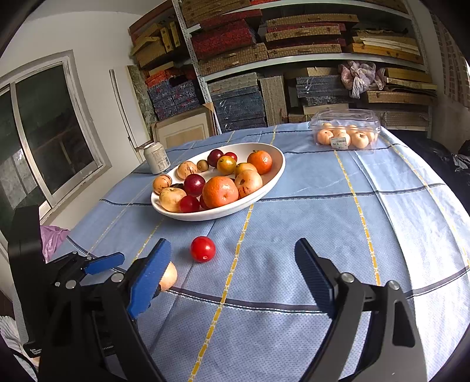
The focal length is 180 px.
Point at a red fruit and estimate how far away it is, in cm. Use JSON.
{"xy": [188, 203], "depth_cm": 26.8}
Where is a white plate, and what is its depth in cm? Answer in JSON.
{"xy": [242, 150], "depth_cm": 41.5}
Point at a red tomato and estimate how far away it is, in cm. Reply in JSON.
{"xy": [203, 247], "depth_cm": 19.7}
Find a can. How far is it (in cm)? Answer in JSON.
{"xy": [154, 151], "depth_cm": 48.3}
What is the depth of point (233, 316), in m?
0.144
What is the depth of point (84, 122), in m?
1.024
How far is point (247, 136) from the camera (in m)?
0.563
